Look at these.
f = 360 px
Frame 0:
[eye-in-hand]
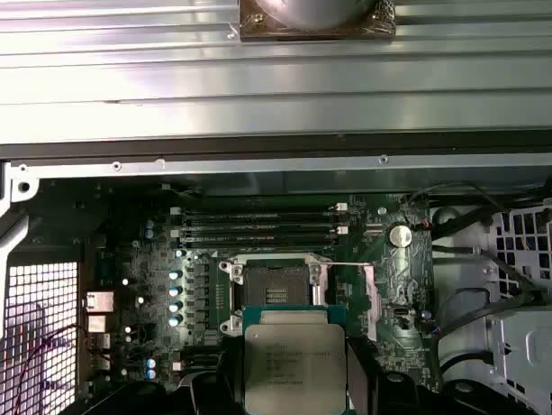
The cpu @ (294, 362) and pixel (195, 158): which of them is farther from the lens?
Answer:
pixel (195, 158)
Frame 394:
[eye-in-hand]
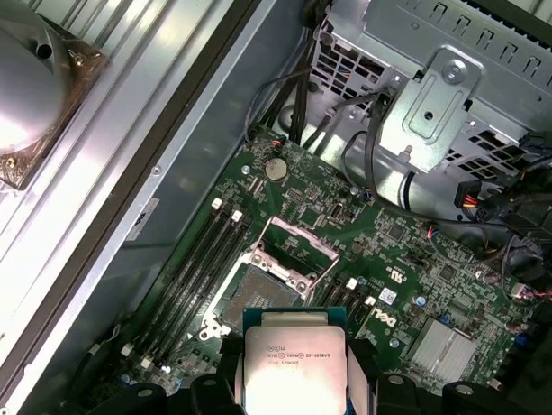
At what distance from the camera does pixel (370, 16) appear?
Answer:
approx. 25.3 cm
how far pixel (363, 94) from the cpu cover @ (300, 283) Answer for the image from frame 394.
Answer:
approx. 17.2 cm
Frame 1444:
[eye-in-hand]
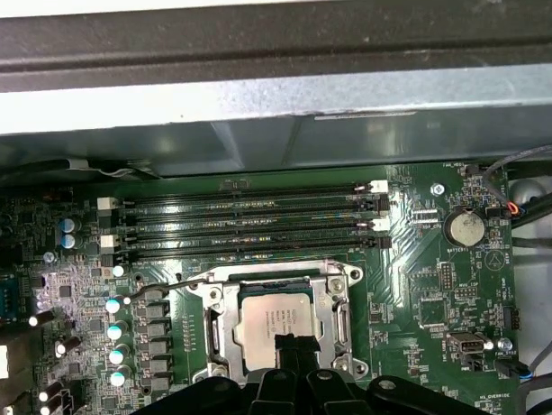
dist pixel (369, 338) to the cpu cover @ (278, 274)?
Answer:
approx. 6.5 cm
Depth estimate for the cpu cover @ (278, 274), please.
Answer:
approx. 20.5 cm
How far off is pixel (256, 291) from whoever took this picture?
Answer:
approx. 20.2 cm
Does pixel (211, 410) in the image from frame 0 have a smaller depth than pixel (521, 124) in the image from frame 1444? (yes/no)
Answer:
yes
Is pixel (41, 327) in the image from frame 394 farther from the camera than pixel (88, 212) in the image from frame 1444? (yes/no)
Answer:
no
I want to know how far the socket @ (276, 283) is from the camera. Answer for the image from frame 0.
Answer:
approx. 32.1 cm
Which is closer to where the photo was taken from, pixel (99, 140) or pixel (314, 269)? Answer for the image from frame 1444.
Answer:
pixel (99, 140)
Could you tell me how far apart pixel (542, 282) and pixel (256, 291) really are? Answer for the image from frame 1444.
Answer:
approx. 18.4 cm
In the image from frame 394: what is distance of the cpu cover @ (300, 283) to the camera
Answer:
approx. 31.1 cm
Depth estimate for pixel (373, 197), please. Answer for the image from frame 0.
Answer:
approx. 33.0 cm
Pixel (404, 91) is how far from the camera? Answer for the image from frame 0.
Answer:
approx. 36.0 cm
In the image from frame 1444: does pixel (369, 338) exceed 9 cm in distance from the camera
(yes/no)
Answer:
yes
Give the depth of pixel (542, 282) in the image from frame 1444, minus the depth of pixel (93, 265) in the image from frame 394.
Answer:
5.4 cm
